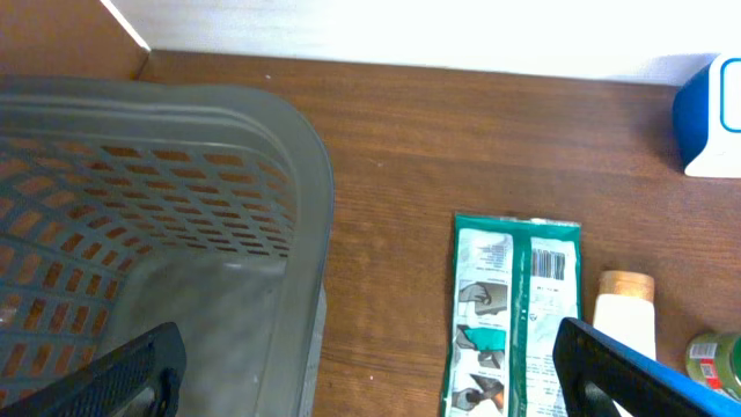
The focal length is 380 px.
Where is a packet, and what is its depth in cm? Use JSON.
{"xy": [515, 258], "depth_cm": 42.3}
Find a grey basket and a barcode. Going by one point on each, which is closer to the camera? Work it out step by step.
Grey basket: pixel (166, 180), depth ≈ 27.3 cm
Barcode: pixel (549, 261), depth ≈ 41.8 cm
Comparison: 27.3 < 41.8
Answer: grey basket
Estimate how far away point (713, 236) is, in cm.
44.0
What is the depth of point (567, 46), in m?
0.490
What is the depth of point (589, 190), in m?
0.471
